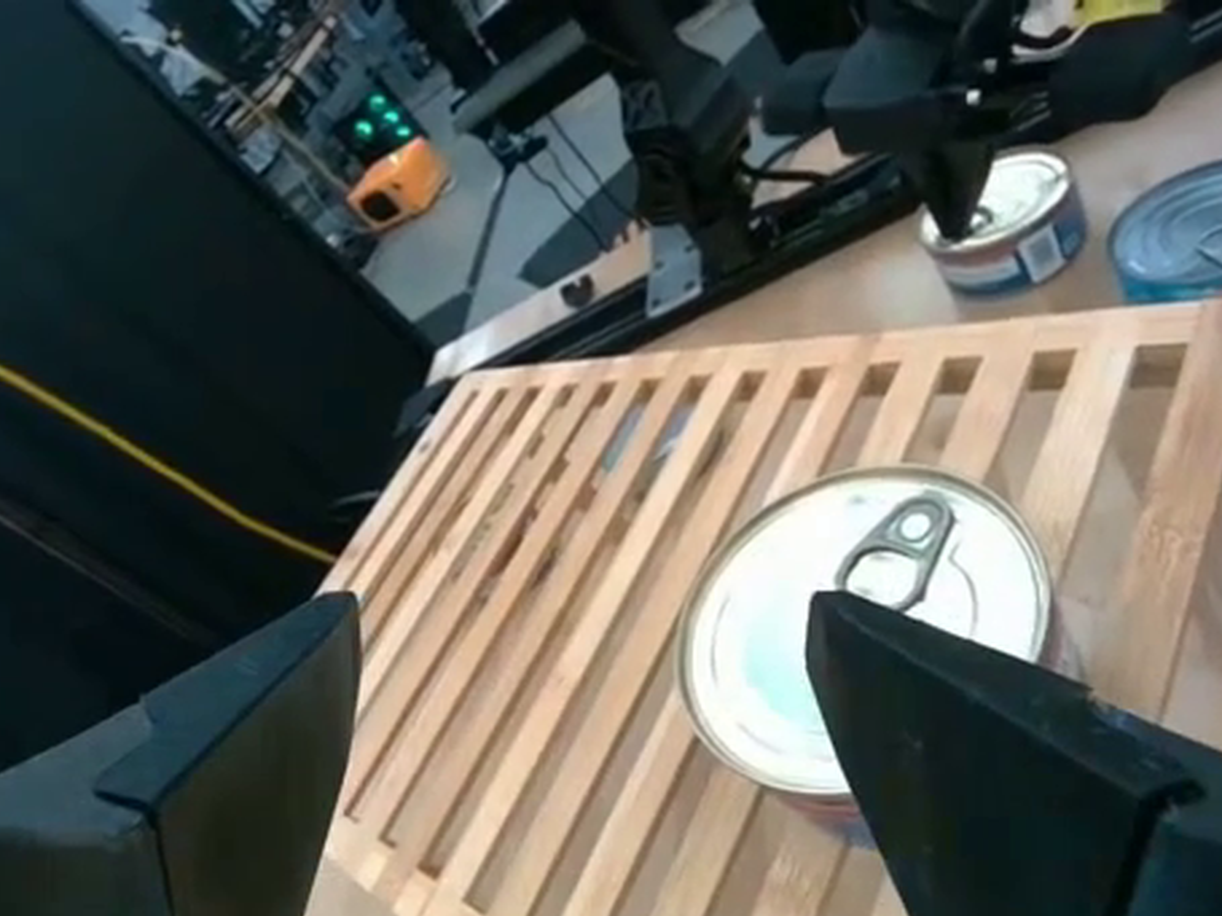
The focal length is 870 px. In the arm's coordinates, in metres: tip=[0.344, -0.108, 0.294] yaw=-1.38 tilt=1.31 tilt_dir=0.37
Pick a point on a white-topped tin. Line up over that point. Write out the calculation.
White-topped tin: pixel (769, 635)
Going straight down, the gripper lands: below the image
Gap right in the image ≈ 0.001 m
Gap up in the image ≈ 0.069 m
Image right, in the arm's axes = (cos(yaw), sin(yaw)) = (cos(-1.38), sin(-1.38)) = (0.190, -0.982)
Image up, in the arm's axes = (-sin(yaw), cos(yaw)) = (0.982, 0.190)
Move = gap right * image right + gap up * image up = 0.001 * (0.190, -0.982) + 0.069 * (0.982, 0.190) = (0.068, 0.012) m
Target = tip + move = (0.344, -0.108) + (0.068, 0.012) = (0.412, -0.096) m
Length of the move = sqrt(0.068^2 + 0.012^2) = 0.069 m
Already lined up (within 0.02 m)? 0.069 >= 0.02, so no
